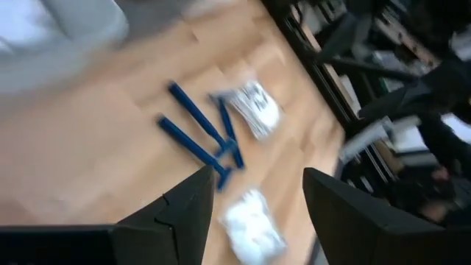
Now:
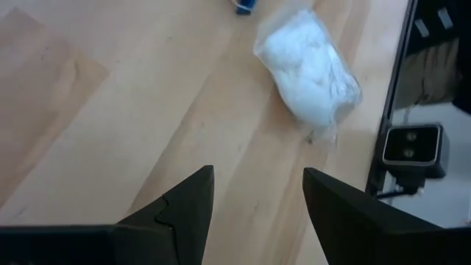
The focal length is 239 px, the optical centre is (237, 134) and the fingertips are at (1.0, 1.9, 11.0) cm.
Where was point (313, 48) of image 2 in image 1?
[254, 217]
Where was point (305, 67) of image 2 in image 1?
[247, 230]
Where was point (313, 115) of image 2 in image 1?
[249, 261]
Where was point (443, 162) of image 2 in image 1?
out of view
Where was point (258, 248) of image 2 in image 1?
out of view
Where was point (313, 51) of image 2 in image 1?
[254, 218]
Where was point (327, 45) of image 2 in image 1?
[264, 215]
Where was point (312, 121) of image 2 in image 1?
[249, 264]
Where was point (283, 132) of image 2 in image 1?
out of view
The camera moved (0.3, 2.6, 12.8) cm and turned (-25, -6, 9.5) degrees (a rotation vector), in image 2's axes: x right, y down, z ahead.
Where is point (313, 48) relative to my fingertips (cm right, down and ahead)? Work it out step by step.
In image 1: (254, 217)
Lens distortion: small
Without the rotation = (254, 217) rotated by (25, 6, -9.5) degrees = (283, 104)
Shift in y = 104 - 48 = 56 px
Pixels from centre = 104 - 134 = -30 px
Depth = (focal length × move down - pixels from centre × move ahead) / shift = (239 × 2.6 - (-30) × 12.8) / 56 = (621.4 - (-384)) / 56 = 1005.4 / 56 = 18.0 cm
Right of the camera = (x - centre x) × depth / focal length = (313 - 237) × 18.0 / 239 = 5.7 cm
Down from the camera = (y - centre y) × depth / focal length = (48 - 134) × 18.0 / 239 = -6.5 cm
Offset = (right, down, depth) - fingertips = (5.7, -6.5, 18.0) - (1.0, 1.9, 11.0) = (4.7, -8.4, 7.0) cm
Between the fingers? no
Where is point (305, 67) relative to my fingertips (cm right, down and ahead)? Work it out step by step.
In image 1: (247, 230)
Lens distortion: small
Without the rotation = (247, 230) rotated by (25, 6, -9.5) degrees = (277, 117)
Shift in y = 117 - 67 = 50 px
Pixels from centre = 117 - 134 = -17 px
Depth = (focal length × move down - pixels from centre × move ahead) / shift = (239 × 2.6 - (-17) × 12.8) / 50 = (621.4 - (-217.6)) / 50 = 839 / 50 = 16.8 cm
Right of the camera = (x - centre x) × depth / focal length = (305 - 237) × 16.8 / 239 = 4.8 cm
Down from the camera = (y - centre y) × depth / focal length = (67 - 134) × 16.8 / 239 = -4.7 cm
Offset = (right, down, depth) - fingertips = (4.8, -4.7, 16.8) - (1.0, 1.9, 11.0) = (3.8, -6.6, 5.8) cm
Between the fingers? no
